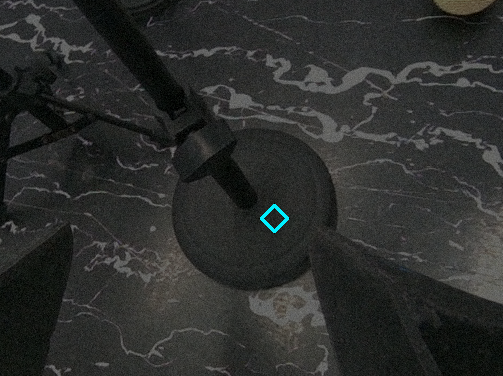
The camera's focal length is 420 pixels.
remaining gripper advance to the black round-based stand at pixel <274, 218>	8.0 centimetres
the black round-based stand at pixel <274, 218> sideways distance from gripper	right 5.3 centimetres
